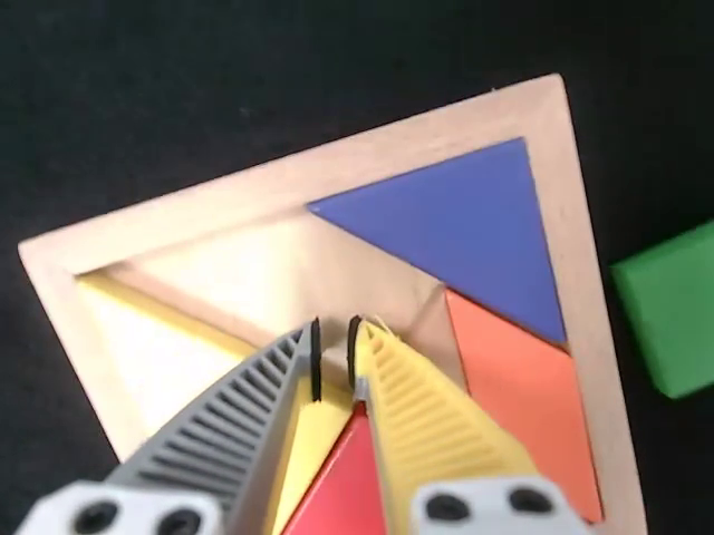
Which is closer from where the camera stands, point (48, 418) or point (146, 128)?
point (146, 128)

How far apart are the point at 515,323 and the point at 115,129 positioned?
0.336 feet

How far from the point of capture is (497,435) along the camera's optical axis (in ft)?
0.302

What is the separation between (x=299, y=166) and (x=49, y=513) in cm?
7.7

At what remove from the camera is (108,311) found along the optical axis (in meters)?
0.122

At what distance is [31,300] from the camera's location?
0.408ft

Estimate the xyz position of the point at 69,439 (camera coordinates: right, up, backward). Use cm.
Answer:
(-7.3, -4.7, -13.5)

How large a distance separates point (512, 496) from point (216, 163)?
0.087 meters

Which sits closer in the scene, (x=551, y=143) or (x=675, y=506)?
(x=551, y=143)

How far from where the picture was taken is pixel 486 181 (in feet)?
0.367

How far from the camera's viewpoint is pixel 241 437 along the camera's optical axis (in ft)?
0.298

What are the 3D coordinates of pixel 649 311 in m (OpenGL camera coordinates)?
(0.067, -0.011, -0.112)

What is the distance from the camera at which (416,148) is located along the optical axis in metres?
0.111

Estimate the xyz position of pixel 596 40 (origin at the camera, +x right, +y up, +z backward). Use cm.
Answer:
(5.3, 4.6, -10.7)

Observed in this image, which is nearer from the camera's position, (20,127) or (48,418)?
(20,127)

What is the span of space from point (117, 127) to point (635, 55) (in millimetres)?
113

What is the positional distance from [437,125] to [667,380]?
7.8cm

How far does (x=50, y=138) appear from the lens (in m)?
0.114

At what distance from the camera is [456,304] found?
121mm

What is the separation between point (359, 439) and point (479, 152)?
0.077 m

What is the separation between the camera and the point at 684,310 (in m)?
0.111
